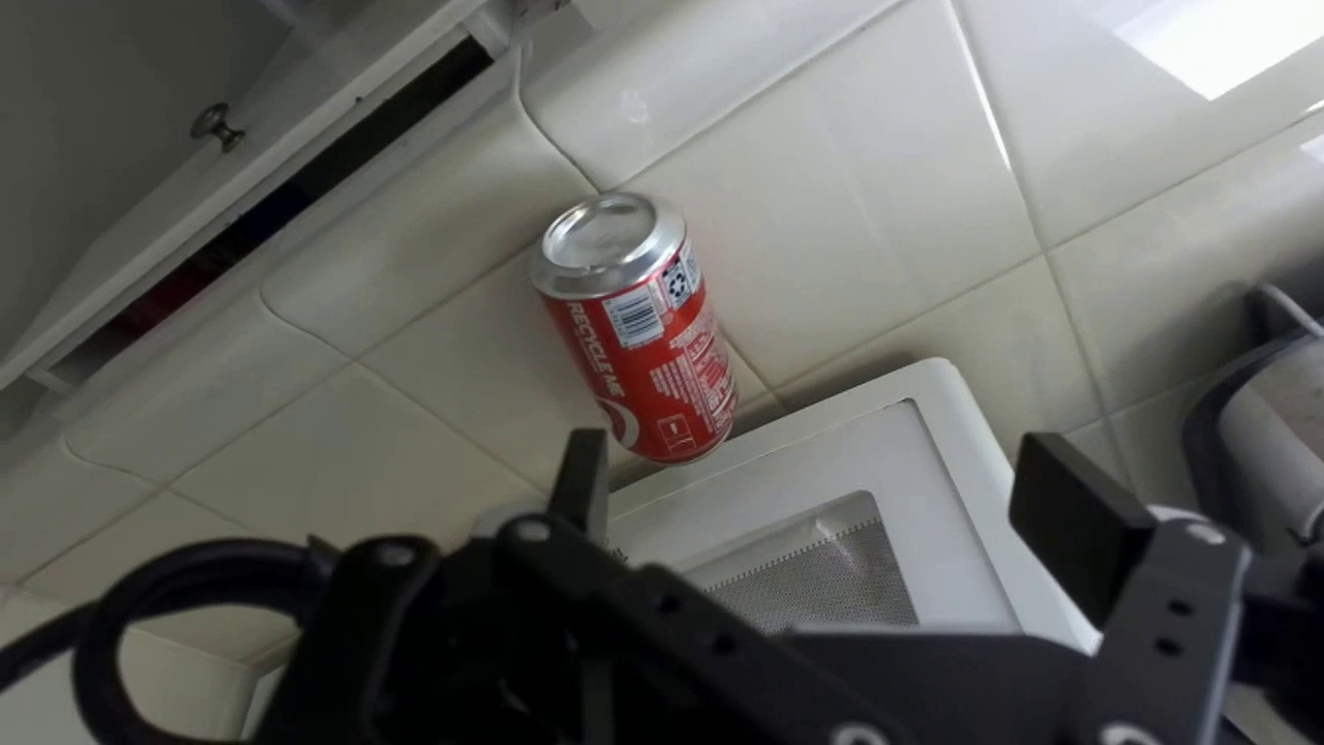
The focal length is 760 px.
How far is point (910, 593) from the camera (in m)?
0.319
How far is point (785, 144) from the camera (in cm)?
31.3
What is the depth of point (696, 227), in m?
0.337
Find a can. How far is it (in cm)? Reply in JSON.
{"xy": [653, 352], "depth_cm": 29.6}
